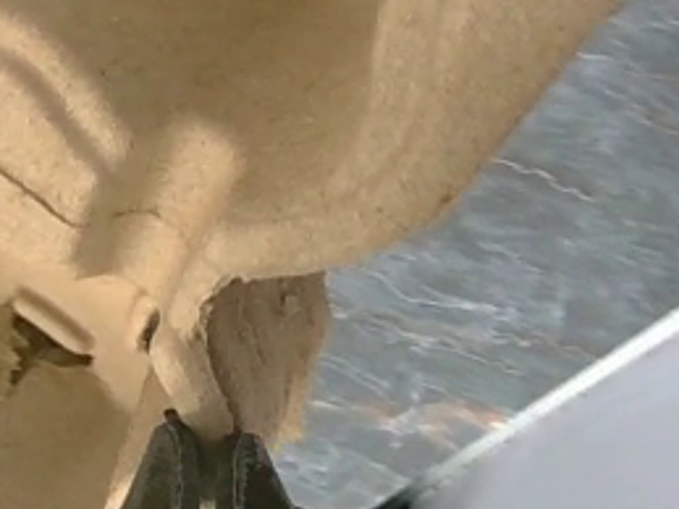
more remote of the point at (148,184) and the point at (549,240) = The point at (549,240)
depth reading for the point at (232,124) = 12.3 cm
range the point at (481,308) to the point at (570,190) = 4.0 cm
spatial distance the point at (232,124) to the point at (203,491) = 4.5 cm
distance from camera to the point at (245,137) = 12.2 cm
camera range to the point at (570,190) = 23.3 cm
